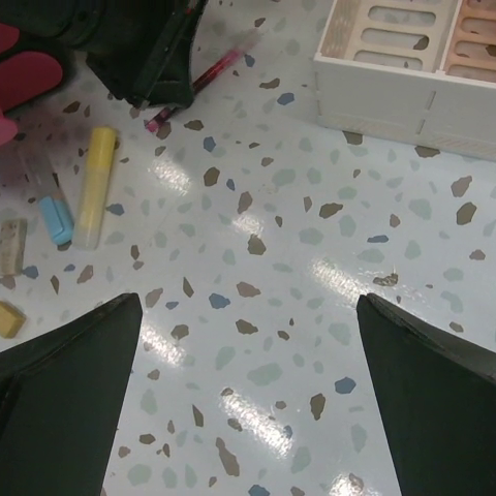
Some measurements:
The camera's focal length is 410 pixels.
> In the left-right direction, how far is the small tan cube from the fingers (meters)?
left 0.227 m
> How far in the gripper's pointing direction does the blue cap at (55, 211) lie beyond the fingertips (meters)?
0.191 m
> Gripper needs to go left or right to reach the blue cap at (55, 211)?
left
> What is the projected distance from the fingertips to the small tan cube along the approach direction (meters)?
0.110 m
